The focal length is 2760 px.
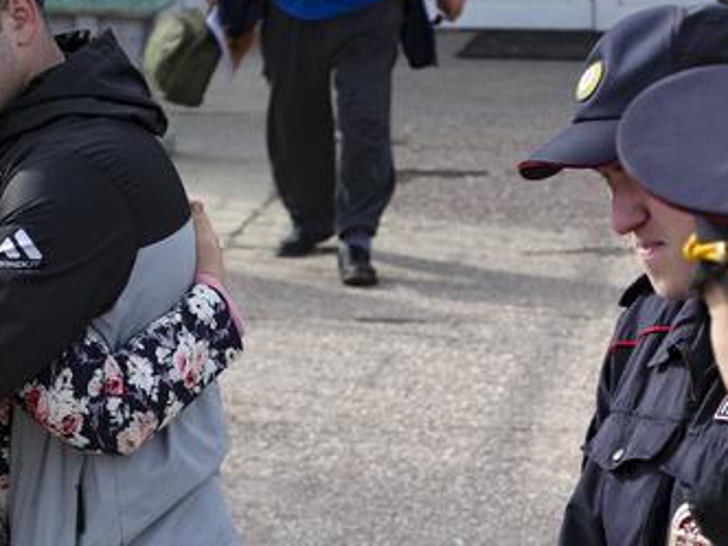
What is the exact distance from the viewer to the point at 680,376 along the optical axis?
293 cm

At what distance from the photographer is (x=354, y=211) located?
30.1ft

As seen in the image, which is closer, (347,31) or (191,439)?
(191,439)

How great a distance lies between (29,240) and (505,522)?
142 inches

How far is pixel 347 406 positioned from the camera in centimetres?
786

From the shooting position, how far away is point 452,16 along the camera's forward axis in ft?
29.7

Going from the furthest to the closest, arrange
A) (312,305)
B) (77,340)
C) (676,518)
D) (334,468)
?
1. (312,305)
2. (334,468)
3. (77,340)
4. (676,518)

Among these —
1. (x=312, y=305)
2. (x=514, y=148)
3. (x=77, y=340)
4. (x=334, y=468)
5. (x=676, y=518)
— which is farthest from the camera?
(x=514, y=148)

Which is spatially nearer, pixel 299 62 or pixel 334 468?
pixel 334 468

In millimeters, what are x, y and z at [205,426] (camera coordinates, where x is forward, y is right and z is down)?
(3685, -211, 204)

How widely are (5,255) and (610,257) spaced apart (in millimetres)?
6399

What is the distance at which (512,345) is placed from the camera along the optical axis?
8547 mm

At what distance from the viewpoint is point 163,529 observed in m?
3.61

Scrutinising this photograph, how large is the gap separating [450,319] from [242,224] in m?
1.46

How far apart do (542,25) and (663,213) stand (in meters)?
11.6

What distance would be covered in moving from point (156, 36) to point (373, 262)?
1.63 meters

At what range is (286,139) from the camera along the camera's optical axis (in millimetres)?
9351

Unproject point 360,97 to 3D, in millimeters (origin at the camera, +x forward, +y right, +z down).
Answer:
(9121, -10, -577)

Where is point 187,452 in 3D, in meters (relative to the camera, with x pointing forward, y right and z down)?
(3.63, -0.23, 0.24)

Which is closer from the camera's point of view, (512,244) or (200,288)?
(200,288)

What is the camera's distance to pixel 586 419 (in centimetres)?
762

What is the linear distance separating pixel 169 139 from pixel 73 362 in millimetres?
8141

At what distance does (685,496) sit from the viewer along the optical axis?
9.22 feet
